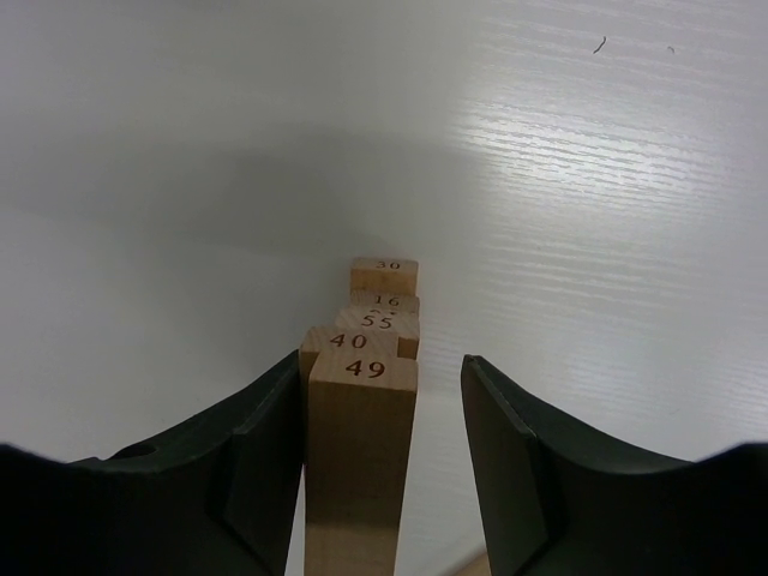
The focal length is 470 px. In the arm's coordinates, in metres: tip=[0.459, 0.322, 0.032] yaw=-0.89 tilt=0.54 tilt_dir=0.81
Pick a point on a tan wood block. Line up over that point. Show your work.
Tan wood block: at (355, 317)
Where the gripper would land: (383, 362)
Offset right in the image: about -0.008 m
Offset up in the image: about 0.016 m
Image right, in the arm's axes = (cos(yaw), sin(yaw)) = (cos(-0.89), sin(-0.89)) = (0.629, -0.777)
Image up, in the arm's axes = (-sin(yaw), cos(yaw)) = (0.777, 0.629)
Move = offset right * image right + offset up * image up = -0.008 * (0.629, -0.777) + 0.016 * (0.777, 0.629) = (0.007, 0.016) m
Goal = tip + move = (0.459, 0.322) + (0.007, 0.016) = (0.466, 0.338) m
Distance to move = sqrt(0.007^2 + 0.016^2) = 0.017 m
Lined up already (within 0.02 m)? 0.017 < 0.02, so yes
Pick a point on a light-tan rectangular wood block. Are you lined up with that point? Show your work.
Light-tan rectangular wood block: at (375, 275)
Where the gripper would land: (383, 362)
Offset right in the image: about -0.006 m
Offset up in the image: about 0.019 m
Image right, in the arm's axes = (cos(yaw), sin(yaw)) = (cos(-0.89), sin(-0.89)) = (0.629, -0.777)
Image up, in the arm's axes = (-sin(yaw), cos(yaw)) = (0.777, 0.629)
Move = offset right * image right + offset up * image up = -0.006 * (0.629, -0.777) + 0.019 * (0.777, 0.629) = (0.011, 0.017) m
Goal = tip + move = (0.459, 0.322) + (0.011, 0.017) = (0.470, 0.339) m
Distance to move = sqrt(0.011^2 + 0.017^2) = 0.02025 m
Lined up (within 0.02 m)? 0.02025 >= 0.02, so no
